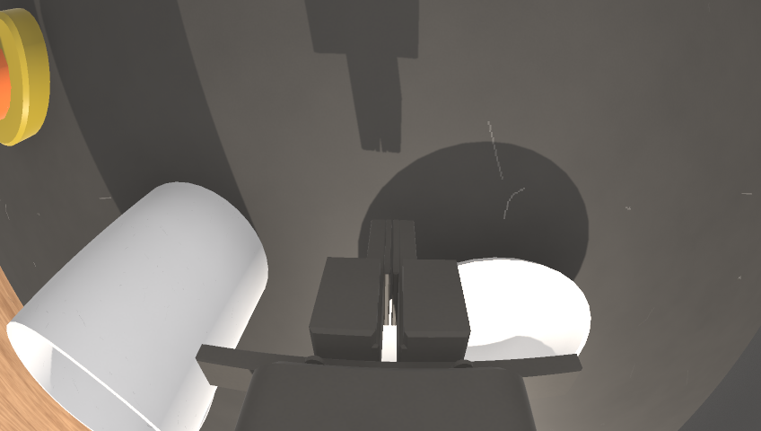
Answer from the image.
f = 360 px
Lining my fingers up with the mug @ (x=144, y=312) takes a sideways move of 8 cm left.
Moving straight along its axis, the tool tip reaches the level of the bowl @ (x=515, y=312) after 2 cm.
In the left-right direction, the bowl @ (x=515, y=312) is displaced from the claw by 7 cm right.
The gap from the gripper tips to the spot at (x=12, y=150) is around 29 cm.
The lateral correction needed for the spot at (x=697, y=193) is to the right.
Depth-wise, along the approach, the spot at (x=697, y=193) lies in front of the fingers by 2 cm.
